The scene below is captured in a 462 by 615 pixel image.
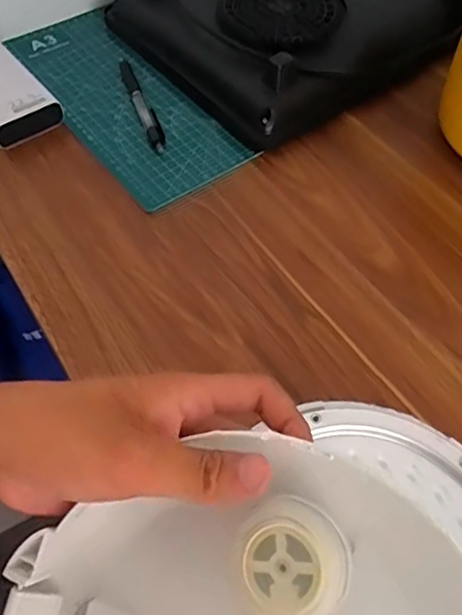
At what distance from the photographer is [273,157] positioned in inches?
19.85

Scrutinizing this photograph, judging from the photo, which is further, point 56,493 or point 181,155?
point 181,155

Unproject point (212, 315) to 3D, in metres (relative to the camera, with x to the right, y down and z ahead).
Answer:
(-0.013, 0.005, 0.417)

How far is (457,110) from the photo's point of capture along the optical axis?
49.7 cm

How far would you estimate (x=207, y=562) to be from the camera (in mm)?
270

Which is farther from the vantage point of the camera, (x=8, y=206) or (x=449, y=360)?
(x=8, y=206)

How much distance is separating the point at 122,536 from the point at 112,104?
407 mm

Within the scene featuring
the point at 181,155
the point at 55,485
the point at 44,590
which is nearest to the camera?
the point at 55,485

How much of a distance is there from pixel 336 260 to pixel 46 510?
0.28 metres

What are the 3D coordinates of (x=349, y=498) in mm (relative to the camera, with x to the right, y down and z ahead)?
(48, 78, 246)

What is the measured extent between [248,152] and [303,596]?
1.229 feet

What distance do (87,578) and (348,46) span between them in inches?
19.20

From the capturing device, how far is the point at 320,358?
408mm

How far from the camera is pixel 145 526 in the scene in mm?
269

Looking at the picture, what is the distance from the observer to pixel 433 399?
0.39m

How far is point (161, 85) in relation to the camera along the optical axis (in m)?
0.57

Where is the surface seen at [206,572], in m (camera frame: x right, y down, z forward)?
(-0.011, 0.117, 0.270)

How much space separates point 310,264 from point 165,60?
29.0 cm

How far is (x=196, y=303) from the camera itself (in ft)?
1.38

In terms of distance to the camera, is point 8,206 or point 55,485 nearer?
point 55,485

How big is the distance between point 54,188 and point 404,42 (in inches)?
14.43

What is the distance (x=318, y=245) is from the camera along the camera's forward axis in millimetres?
455

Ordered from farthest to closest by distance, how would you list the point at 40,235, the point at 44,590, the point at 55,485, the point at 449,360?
the point at 40,235 → the point at 449,360 → the point at 44,590 → the point at 55,485
